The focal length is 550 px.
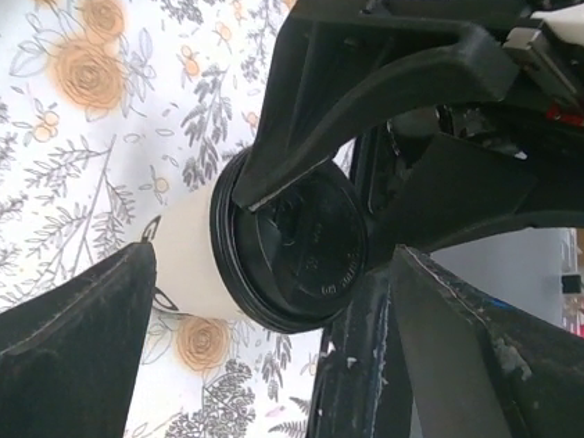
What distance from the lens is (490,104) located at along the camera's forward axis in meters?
0.204

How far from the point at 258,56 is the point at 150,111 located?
0.118 m

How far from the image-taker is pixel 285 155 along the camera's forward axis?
0.667 ft

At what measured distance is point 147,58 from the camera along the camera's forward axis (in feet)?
1.118

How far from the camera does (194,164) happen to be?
35.7cm

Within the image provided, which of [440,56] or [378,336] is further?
[378,336]

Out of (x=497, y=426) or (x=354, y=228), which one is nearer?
(x=497, y=426)

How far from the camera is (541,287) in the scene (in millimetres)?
772

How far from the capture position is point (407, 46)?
0.538ft

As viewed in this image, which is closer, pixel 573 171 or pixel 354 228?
pixel 573 171

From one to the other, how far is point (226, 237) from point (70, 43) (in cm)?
16.8

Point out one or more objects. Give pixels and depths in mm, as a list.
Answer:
- cup (193,262): 245 mm

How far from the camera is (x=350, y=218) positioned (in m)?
0.270

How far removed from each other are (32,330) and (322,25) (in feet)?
0.480

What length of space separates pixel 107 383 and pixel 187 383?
0.751 ft

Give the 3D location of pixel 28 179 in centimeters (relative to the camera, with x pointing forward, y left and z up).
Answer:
(27.6, 13.6, 2.0)

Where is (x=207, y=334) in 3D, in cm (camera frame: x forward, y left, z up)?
(34.5, 5.3, -7.2)

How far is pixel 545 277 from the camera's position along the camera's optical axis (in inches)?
31.18
